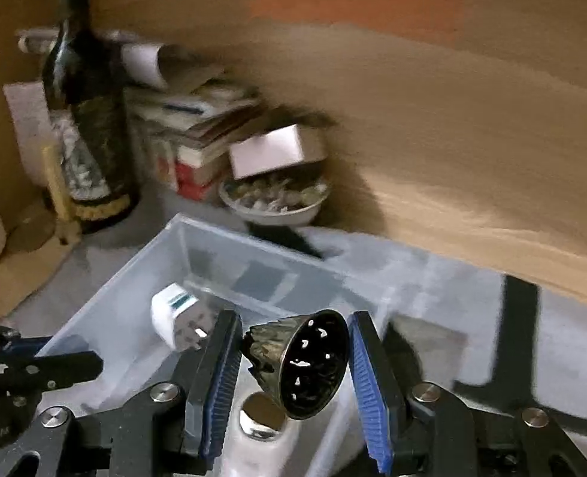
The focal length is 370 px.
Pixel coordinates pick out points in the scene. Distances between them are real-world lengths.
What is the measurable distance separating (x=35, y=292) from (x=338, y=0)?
397mm

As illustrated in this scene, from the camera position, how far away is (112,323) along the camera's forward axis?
0.214 metres

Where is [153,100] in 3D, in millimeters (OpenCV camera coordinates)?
(-135, -133, 322)

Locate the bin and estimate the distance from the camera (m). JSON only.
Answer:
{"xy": [181, 250], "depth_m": 0.271}

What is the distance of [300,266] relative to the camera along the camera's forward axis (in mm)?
234

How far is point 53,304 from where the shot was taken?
0.276 meters

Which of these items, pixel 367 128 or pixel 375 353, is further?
pixel 367 128

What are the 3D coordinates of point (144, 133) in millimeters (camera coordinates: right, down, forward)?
(-147, -103, 333)

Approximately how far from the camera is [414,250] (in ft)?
1.152

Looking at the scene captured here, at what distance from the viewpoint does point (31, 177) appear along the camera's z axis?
0.393 m

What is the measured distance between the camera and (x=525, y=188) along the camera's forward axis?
0.305 m

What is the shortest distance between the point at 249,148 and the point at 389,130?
137mm

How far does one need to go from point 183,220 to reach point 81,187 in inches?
4.70

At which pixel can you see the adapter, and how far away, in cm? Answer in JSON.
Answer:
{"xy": [181, 325], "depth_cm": 23.9}

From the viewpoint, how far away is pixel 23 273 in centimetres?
31.6

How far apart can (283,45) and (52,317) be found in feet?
1.115

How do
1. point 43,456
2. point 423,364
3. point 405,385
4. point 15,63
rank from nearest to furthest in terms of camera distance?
1. point 43,456
2. point 405,385
3. point 423,364
4. point 15,63

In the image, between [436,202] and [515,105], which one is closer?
[515,105]

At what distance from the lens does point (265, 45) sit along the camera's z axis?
0.348 metres
